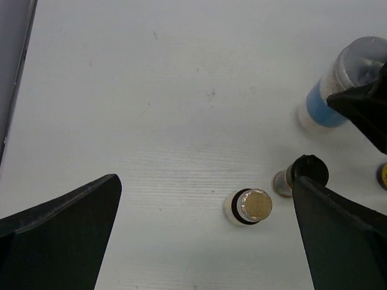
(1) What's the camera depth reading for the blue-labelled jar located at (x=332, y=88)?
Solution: Maybe 11.0 inches.
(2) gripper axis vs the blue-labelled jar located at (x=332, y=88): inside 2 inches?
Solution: No.
